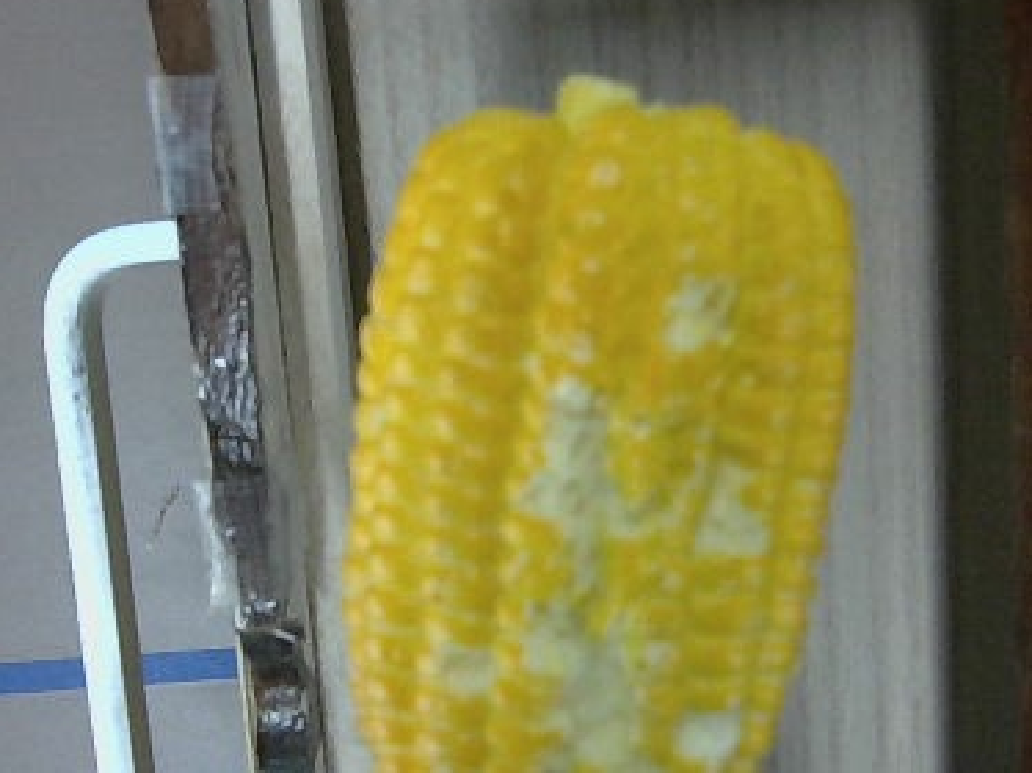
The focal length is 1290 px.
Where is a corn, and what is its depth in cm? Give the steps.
Pixel: (611, 321)
Endpoints: (349, 544), (811, 580)
Span in the image = √((811 - 349)² + (580 - 544)²) = 463 px
Real span ≈ 4.5 cm
Distance from the camera = focal length × real span / span in the image = 1290 × 4.5 / 463 = 12.5 cm
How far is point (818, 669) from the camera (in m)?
0.271
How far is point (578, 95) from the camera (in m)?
0.131
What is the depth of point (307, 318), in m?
0.225
